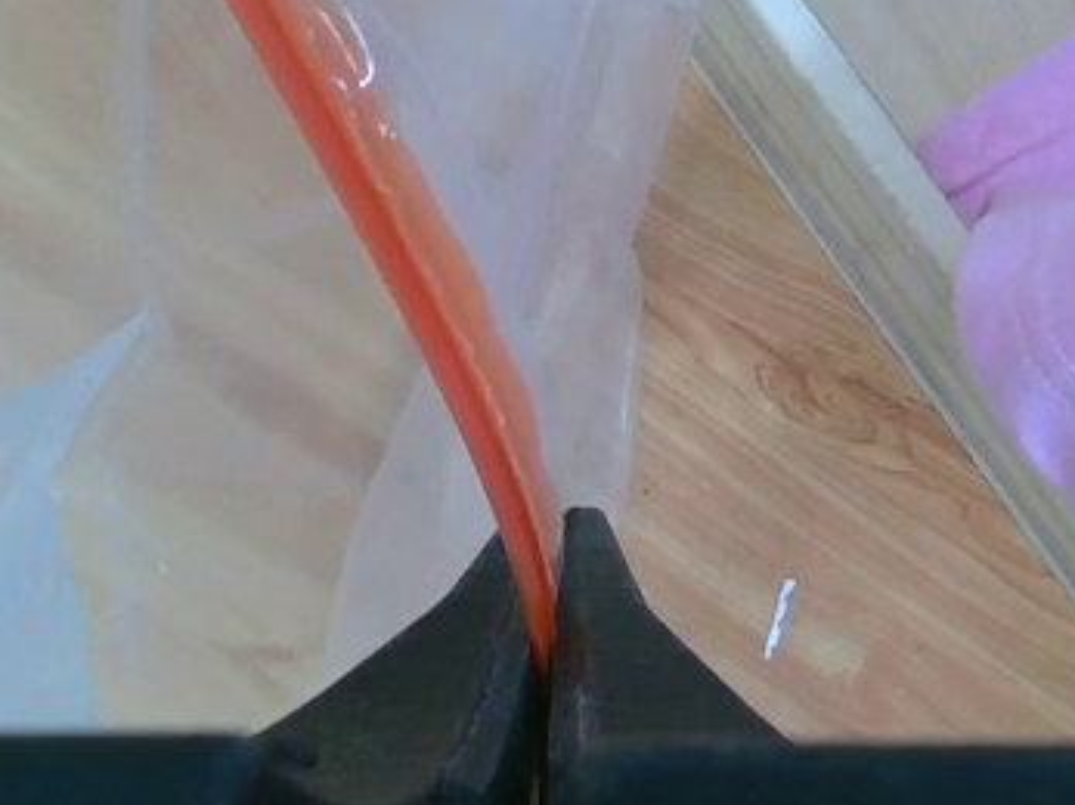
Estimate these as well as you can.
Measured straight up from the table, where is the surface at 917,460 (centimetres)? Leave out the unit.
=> 0.0
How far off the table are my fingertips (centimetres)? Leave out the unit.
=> 21.4
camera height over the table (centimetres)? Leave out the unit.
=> 36.1
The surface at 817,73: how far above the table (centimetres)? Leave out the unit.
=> 5.2
